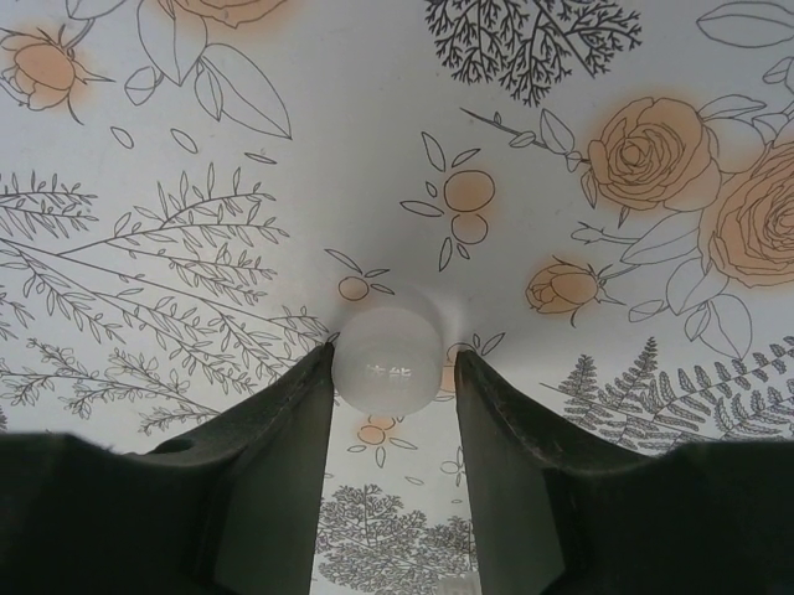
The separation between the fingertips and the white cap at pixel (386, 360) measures 14 mm.
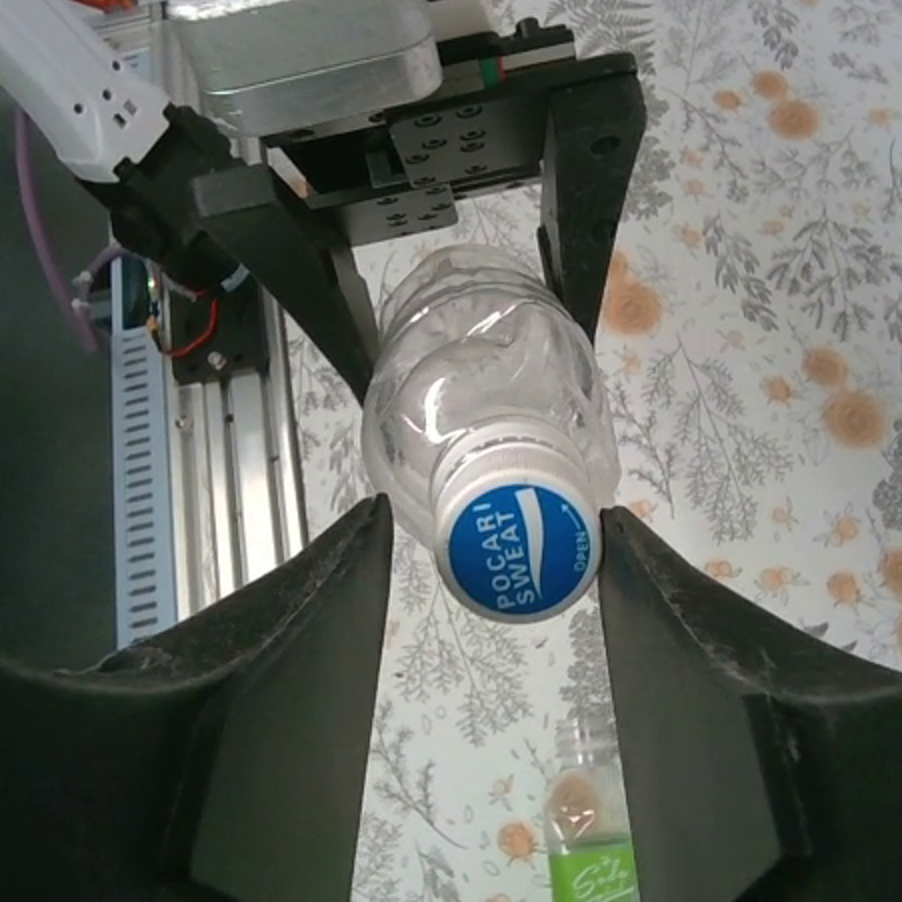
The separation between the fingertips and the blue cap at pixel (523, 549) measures 11 mm.
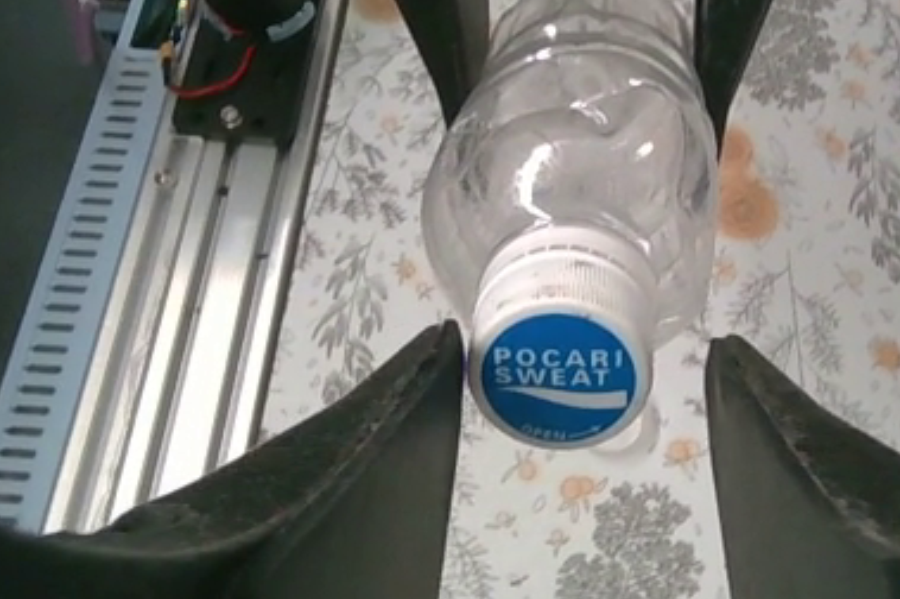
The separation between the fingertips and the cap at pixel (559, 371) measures 9 mm.
